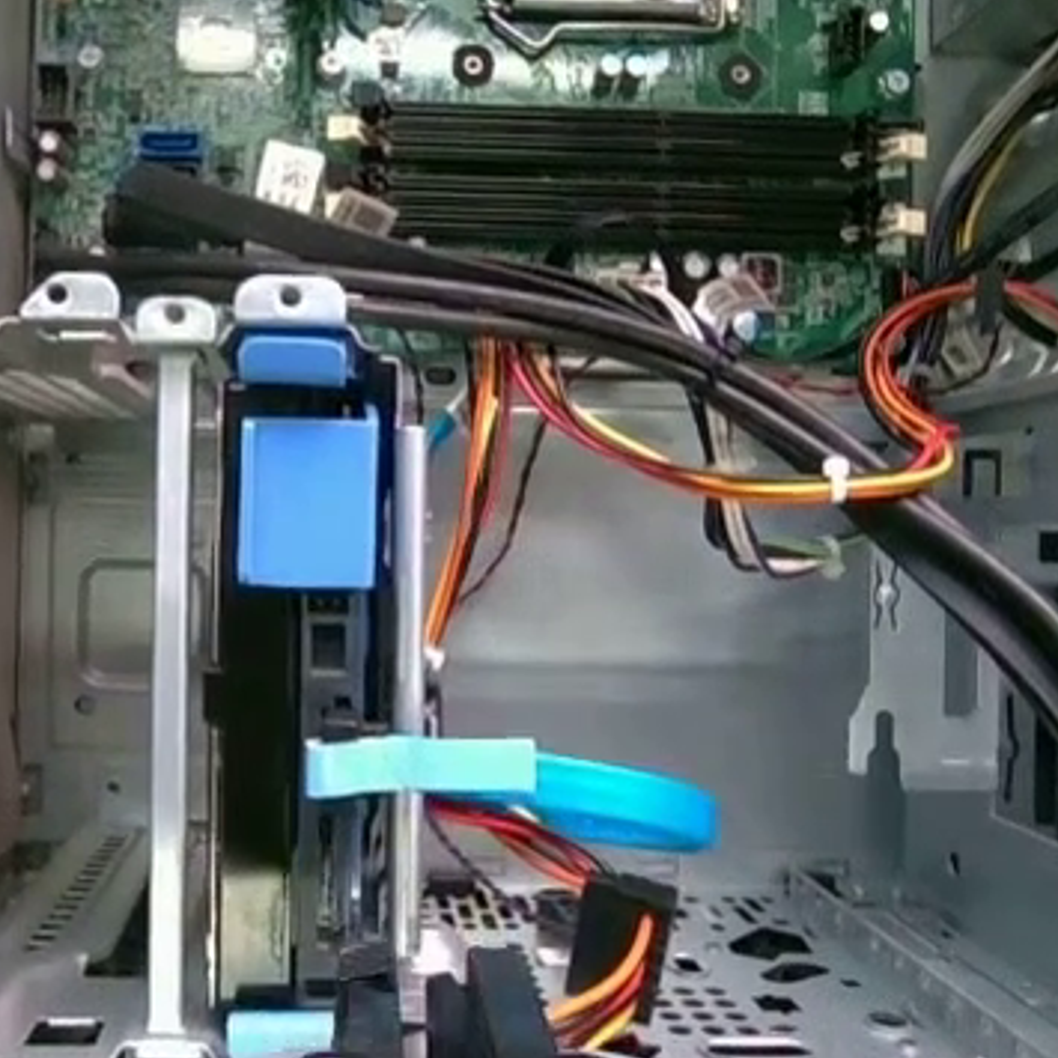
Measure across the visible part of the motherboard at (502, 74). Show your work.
Actual size: about 24.1 cm
Edge pixels: (38, 68), (914, 81)
Size in the image = sqrt((914 - 38)^2 + (81 - 68)^2) = 876 px
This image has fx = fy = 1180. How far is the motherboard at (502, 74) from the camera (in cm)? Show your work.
Distance = focal length * actual size / size in the image = 1180 * 24.1 / 876 = 32.5 cm
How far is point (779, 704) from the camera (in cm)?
34.3
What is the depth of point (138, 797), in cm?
33.4
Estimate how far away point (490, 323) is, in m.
0.258
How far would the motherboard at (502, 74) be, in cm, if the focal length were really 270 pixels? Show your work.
Distance = focal length * actual size / size in the image = 270 * 24.1 / 876 = 7.4 cm
